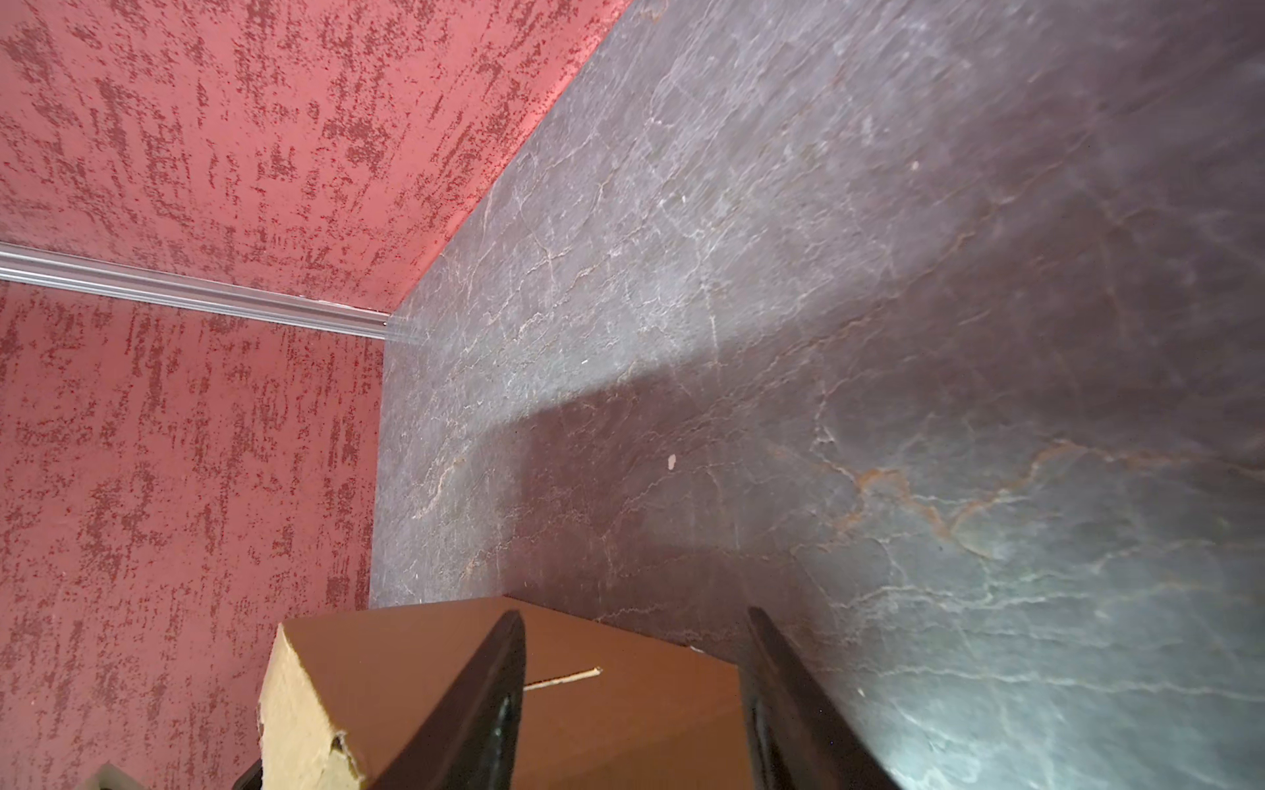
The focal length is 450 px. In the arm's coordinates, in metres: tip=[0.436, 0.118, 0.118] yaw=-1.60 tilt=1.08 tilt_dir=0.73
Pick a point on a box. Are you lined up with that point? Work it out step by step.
Box: at (621, 744)
Where the gripper would land if lowered vertically: (846, 579)
Offset right in the picture ≈ -0.036 m
Offset up in the picture ≈ -0.040 m
Picture right, in the arm's axes = (cos(yaw), sin(yaw)) = (cos(-1.60), sin(-1.60)) = (-0.029, -1.000)
Picture up, in the arm's axes = (-sin(yaw), cos(yaw)) = (1.000, -0.029)
Move = offset right · picture right + offset up · picture up = -0.036 · (-0.029, -1.000) + (-0.040) · (1.000, -0.029) = (-0.039, 0.037) m
Goal = tip + move = (0.436, 0.118) + (-0.039, 0.037) = (0.397, 0.155) m
Length of the move = √((-0.039)² + 0.037²) = 0.054 m
Lined up (within 0.02 m)? 0.054 ≥ 0.02, so no
